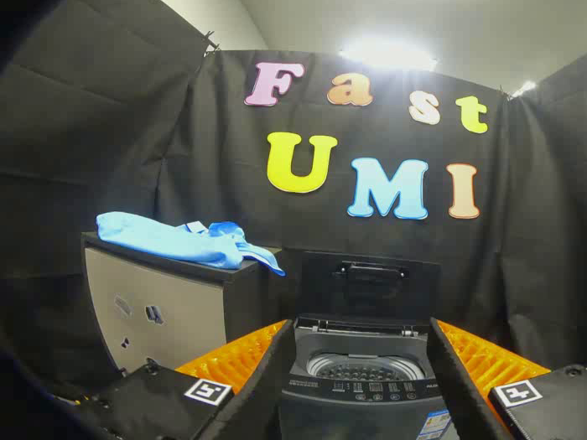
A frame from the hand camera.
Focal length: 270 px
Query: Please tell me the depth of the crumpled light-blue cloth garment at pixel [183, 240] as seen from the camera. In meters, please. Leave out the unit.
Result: 0.478
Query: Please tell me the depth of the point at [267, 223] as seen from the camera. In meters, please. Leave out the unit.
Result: 1.216
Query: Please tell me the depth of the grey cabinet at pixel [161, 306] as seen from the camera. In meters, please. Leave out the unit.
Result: 0.429
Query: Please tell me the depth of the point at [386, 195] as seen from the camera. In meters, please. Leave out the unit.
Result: 1.139
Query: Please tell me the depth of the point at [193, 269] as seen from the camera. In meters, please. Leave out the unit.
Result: 0.414
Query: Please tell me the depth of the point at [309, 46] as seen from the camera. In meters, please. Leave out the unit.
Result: 2.339
